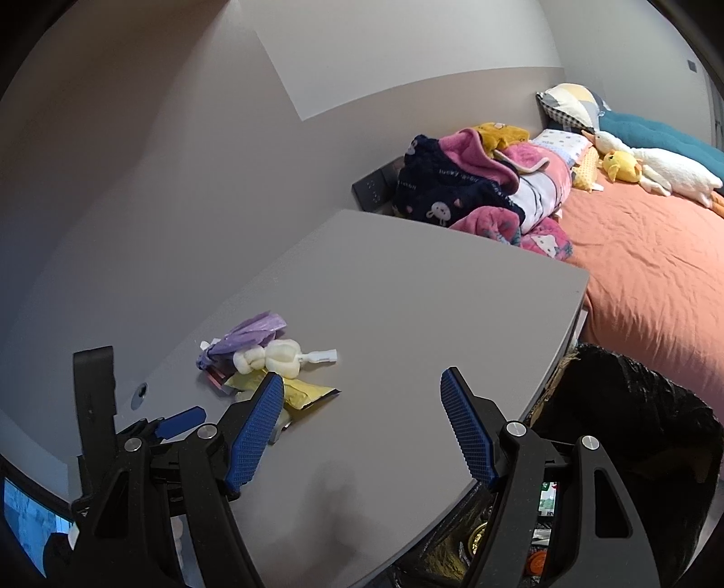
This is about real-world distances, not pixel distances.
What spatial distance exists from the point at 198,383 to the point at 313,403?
23.3 cm

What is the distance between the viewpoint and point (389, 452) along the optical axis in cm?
20.7

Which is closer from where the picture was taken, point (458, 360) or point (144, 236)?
point (458, 360)

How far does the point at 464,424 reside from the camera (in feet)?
0.29

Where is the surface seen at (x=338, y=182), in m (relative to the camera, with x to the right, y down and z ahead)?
(-0.054, -0.263, 0.557)

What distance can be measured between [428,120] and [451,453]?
0.78 metres

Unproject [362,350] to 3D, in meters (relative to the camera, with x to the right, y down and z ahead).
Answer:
(-0.001, 0.050, 0.295)

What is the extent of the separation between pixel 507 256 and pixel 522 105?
4.050 ft

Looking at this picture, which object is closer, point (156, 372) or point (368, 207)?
point (156, 372)

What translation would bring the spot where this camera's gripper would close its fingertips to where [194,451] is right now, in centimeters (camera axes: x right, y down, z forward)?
(-5.1, 0.7, -6.7)

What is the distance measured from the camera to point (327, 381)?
0.28 meters

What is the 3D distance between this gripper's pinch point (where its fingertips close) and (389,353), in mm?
153

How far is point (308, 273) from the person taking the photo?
1.472ft

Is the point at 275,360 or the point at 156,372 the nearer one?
the point at 275,360

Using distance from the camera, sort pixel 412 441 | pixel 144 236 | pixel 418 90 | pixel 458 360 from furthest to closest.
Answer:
pixel 418 90 > pixel 144 236 > pixel 458 360 > pixel 412 441

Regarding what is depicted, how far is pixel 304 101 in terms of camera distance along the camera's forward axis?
0.43 meters

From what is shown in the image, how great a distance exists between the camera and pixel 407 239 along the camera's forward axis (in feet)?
1.35

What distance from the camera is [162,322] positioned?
42.4cm

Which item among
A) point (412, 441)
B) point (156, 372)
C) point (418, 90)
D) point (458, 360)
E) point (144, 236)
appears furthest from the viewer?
point (418, 90)

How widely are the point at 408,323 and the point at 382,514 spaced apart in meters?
0.20

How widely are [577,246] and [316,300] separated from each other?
28.39 inches

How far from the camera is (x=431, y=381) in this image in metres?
0.24

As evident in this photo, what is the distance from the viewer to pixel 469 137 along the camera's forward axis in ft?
1.49

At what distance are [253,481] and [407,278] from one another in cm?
29.8

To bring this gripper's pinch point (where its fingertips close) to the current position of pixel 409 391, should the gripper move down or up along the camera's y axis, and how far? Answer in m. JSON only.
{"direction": "down", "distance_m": 0.043}

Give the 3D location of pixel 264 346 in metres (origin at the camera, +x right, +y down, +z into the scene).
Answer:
(-0.114, 0.049, 0.303)

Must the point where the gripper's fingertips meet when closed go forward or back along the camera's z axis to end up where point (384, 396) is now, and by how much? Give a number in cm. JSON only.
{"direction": "forward", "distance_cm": 11.8}
